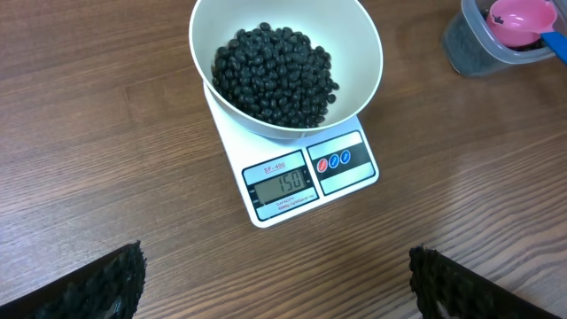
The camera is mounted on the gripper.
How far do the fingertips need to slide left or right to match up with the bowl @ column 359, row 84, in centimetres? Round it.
right by 7 centimetres

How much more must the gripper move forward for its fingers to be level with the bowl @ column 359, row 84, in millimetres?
210 millimetres

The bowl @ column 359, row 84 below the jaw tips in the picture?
no

